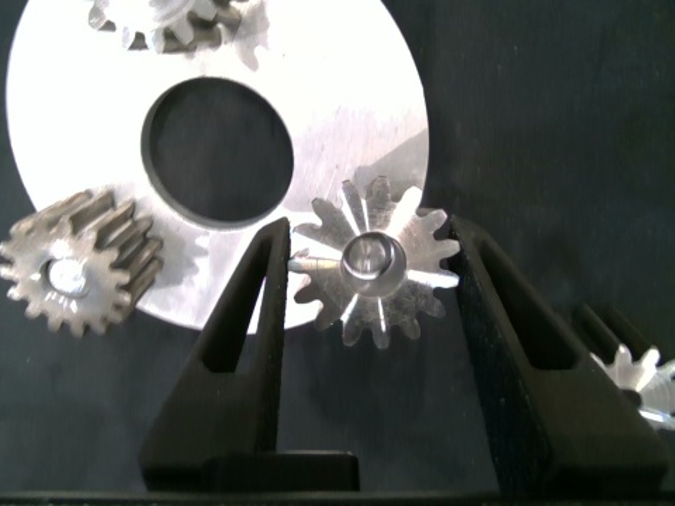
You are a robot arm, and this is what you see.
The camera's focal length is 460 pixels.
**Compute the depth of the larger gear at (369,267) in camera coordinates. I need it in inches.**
4.2

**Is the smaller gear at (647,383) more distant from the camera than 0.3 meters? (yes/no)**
no

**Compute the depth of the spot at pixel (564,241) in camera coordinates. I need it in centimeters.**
16.3

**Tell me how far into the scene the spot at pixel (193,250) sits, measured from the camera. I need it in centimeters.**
16.0

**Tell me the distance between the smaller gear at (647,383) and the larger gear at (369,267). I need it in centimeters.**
11.2

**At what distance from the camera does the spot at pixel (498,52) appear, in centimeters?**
13.9

